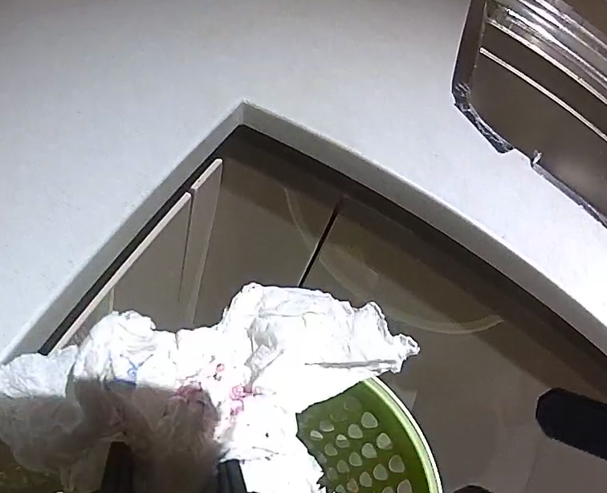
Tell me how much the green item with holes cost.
Can't tell from the photo
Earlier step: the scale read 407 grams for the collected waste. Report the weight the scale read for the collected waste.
The scale read 407 grams.
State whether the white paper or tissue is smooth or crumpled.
Crumpled
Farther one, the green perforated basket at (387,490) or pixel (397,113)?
The green perforated basket at (387,490)
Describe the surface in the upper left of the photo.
It is a plain, smooth, light grey or white surface with an angled edge.
